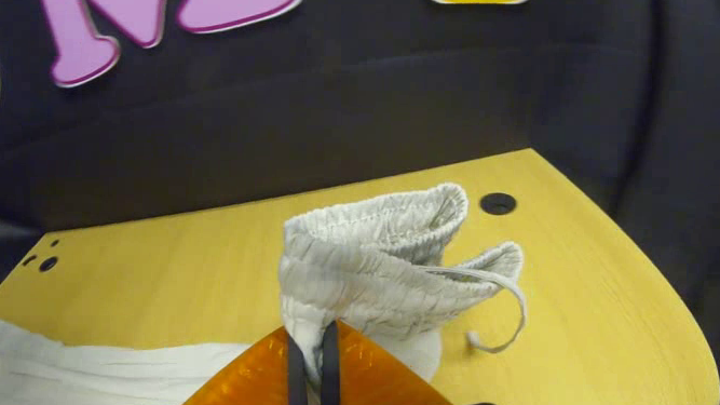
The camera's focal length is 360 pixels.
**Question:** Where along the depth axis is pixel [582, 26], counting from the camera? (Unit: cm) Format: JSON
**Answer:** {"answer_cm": 41.5}

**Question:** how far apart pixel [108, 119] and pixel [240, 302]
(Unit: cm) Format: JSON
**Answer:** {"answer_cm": 33.8}

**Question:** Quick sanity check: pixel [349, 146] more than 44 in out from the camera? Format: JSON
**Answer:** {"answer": false}

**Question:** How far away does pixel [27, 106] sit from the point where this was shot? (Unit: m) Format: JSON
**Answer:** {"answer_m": 0.311}

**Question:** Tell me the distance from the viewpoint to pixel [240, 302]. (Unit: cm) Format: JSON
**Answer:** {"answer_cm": 37.0}

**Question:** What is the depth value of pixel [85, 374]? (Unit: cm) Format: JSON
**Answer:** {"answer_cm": 24.9}

